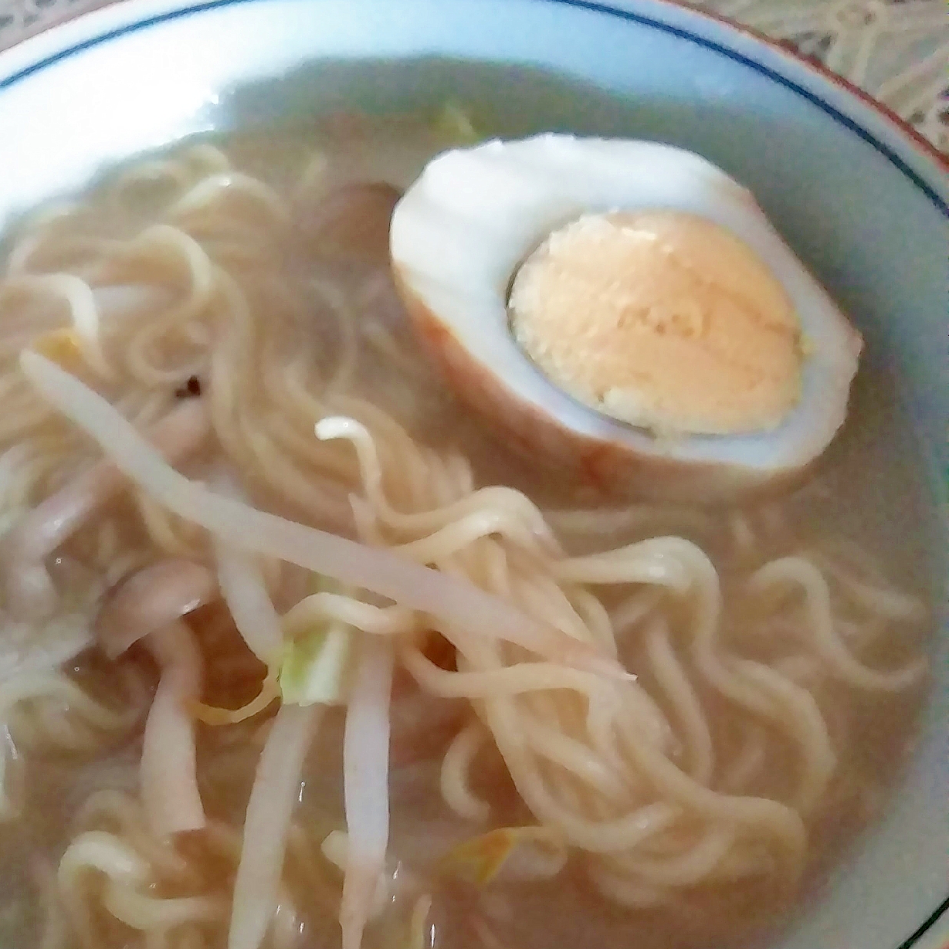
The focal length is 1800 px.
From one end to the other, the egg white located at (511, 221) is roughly 5.9 centimetres.
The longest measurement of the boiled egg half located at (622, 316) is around 5.9 centimetres.
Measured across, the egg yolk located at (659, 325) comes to 3.6 centimetres.
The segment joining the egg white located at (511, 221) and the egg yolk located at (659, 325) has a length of 2.4 centimetres.
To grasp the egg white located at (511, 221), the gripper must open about 4.1 centimetres.
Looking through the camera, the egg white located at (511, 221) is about 22.4 centimetres away.
